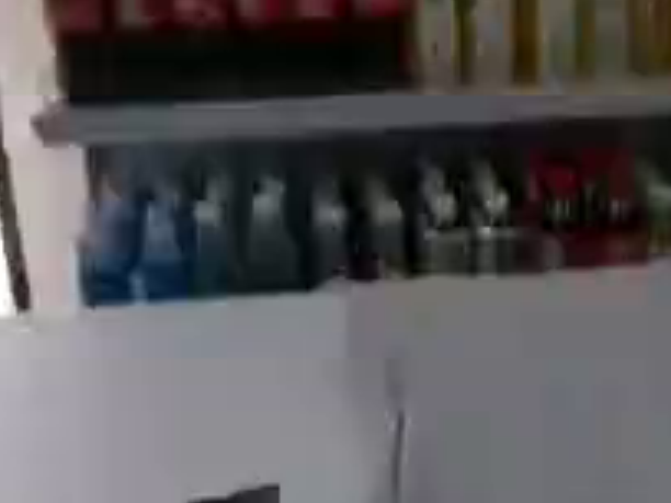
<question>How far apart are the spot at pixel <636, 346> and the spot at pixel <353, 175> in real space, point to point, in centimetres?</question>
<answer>Best guess: 94.5 cm.</answer>
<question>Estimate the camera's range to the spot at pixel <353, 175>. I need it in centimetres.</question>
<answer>139.1 cm from the camera.</answer>
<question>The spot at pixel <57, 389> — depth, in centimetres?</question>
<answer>46.6 cm, roughly.</answer>
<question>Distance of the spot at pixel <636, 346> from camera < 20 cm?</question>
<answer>no</answer>
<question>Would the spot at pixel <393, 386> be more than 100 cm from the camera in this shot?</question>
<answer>no</answer>
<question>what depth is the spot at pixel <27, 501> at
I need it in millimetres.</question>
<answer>I'd estimate 394 mm.</answer>
